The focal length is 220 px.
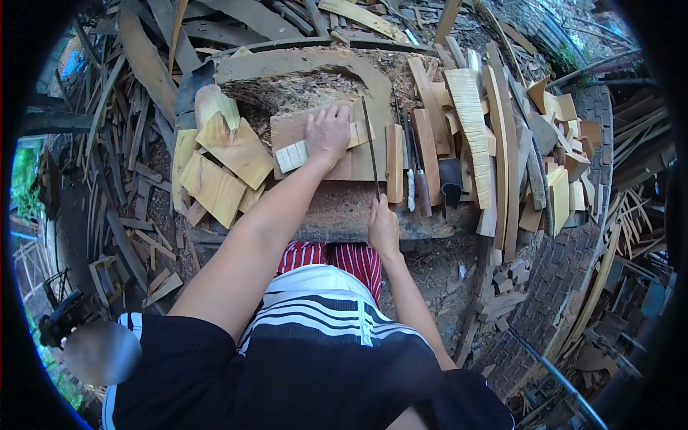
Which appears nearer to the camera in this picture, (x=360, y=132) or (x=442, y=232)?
(x=360, y=132)

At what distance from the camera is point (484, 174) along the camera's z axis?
1.727 ft

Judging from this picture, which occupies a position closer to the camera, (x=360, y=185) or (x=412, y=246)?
(x=360, y=185)

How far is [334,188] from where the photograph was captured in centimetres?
63.7

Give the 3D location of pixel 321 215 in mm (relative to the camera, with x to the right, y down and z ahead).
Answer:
(-74, -1, 645)

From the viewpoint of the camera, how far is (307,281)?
0.379 metres

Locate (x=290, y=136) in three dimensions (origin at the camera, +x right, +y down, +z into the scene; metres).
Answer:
(-0.120, -0.170, 0.445)

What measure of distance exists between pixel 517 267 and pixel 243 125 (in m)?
2.171

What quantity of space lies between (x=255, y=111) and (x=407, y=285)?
603 mm

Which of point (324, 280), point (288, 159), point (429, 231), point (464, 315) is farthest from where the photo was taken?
point (464, 315)

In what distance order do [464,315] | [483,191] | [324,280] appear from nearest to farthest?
[324,280]
[483,191]
[464,315]

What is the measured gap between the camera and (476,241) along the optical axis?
1410mm

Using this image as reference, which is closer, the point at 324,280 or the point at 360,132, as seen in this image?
the point at 324,280

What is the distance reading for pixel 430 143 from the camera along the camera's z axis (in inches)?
22.71

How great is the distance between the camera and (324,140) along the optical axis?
1.310ft

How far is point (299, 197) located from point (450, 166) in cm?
50.5

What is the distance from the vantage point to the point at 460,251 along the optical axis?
141.6 cm

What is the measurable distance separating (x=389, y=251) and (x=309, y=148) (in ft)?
0.855

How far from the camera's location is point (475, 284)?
4.797 ft

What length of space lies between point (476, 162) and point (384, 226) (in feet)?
1.107

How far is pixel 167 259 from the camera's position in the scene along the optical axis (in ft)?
3.675

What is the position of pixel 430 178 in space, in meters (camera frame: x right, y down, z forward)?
(0.248, -0.109, 0.609)

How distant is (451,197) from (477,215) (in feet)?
0.619
